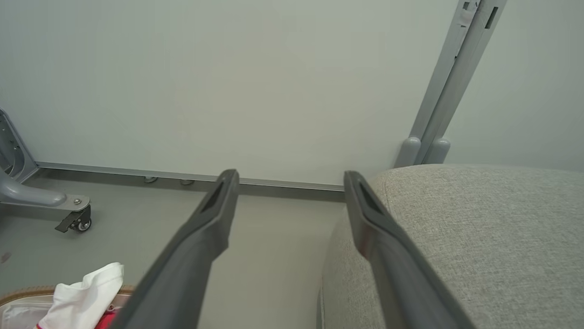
- Tell me the distance from the viewpoint to the point at <508, 76>. Report lengths in m.
- 0.499 m
- Does this frame include the seat? (Y/N)
- Y
